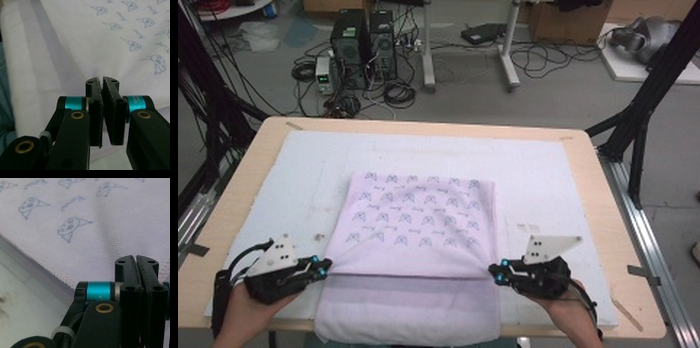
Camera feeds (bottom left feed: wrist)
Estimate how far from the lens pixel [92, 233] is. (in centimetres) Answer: 18.7
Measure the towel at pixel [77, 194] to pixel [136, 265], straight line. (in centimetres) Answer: 13.7
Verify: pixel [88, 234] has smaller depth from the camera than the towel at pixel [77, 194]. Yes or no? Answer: Yes.
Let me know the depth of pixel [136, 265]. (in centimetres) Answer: 10.7
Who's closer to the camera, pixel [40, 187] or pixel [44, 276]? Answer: pixel [44, 276]
